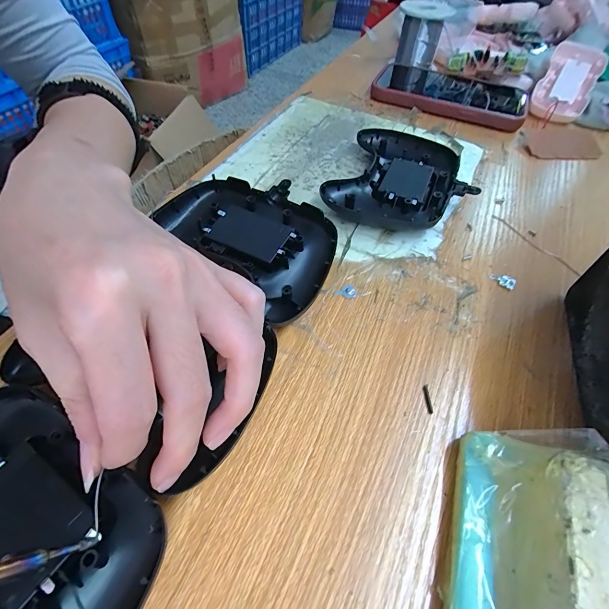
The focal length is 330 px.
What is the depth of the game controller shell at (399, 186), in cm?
27.4
